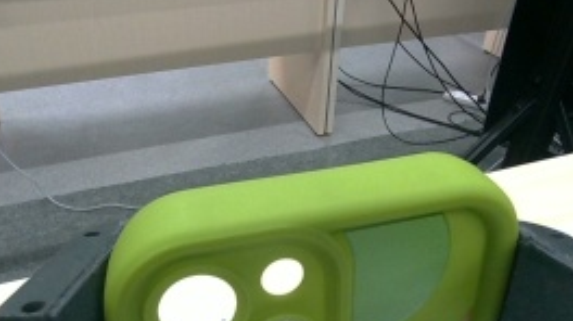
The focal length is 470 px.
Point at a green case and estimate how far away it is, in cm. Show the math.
Pixel: (304, 287)
Endpoints: (107, 313), (498, 313)
Size in the image = 498 - 107 = 391 px
Actual size: about 7.2 cm
Depth = focal length * actual size / size in the image = 470 * 7.2 / 391 = 8.7 cm
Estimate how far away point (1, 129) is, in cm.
182.9
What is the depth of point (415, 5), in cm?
154.1
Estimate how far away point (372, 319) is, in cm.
8.6
